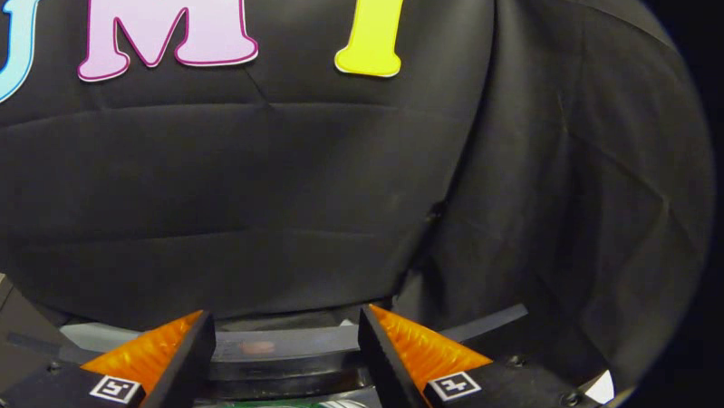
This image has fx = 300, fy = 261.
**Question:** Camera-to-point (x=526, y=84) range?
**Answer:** Measured from the camera, point (x=526, y=84) is 0.594m away.

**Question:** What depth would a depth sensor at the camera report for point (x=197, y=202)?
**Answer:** The z-distance from the camera to point (x=197, y=202) is 0.599m.

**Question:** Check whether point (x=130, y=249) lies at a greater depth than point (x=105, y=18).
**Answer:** yep

